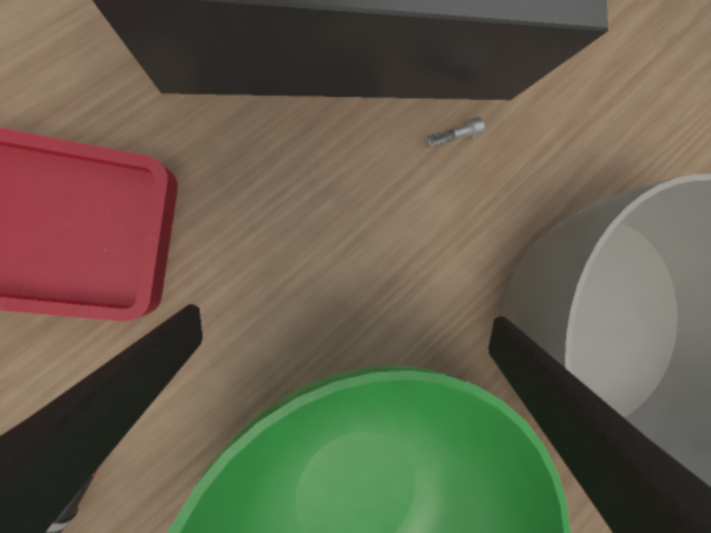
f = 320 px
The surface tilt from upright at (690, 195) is 6 degrees.
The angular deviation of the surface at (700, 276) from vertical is 18 degrees.
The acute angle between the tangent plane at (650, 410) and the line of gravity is 22 degrees.
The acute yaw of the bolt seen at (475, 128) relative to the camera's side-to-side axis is 20 degrees.
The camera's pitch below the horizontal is 78 degrees.
